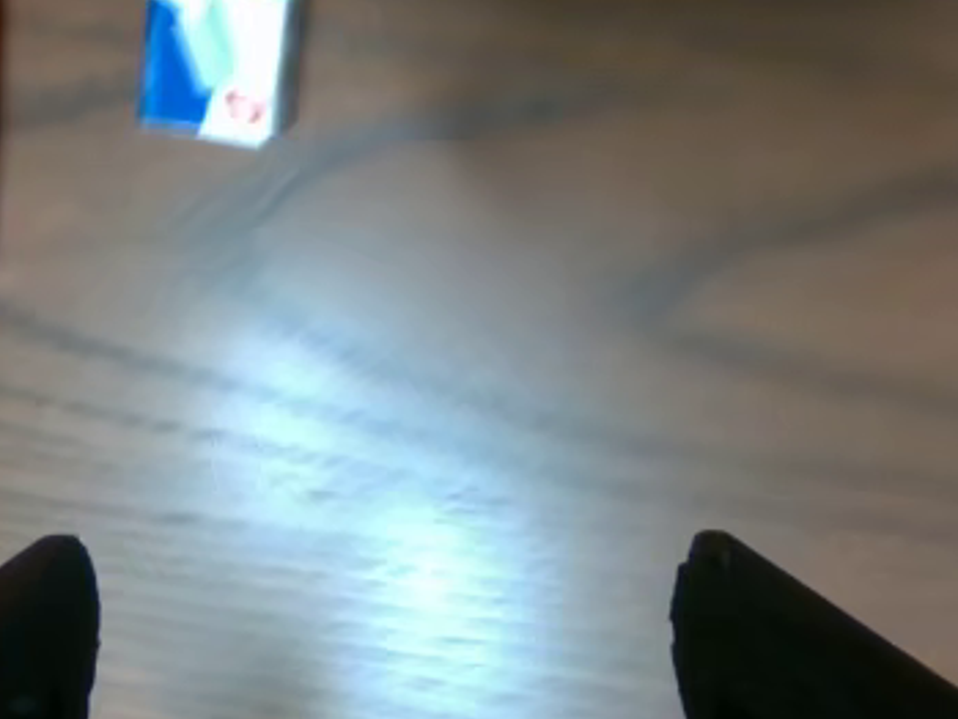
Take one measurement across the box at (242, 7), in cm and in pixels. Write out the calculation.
Actual size ≈ 3.0 cm
Opposite edges: (150, 0), (295, 12)
Size in pixels = √((295 - 150)² + (12 - 0)²) = 145 px
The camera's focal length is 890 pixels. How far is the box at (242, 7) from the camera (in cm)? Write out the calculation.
Depth = focal length × actual size / size in pixels = 890 × 3.0 / 145 = 18.4 cm
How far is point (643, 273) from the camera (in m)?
0.196
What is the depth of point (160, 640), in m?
0.232
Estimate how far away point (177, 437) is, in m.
0.219
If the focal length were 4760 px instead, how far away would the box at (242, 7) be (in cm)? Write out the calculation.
Depth = focal length × actual size / size in pixels = 4760 × 3.0 / 145 = 98.5 cm
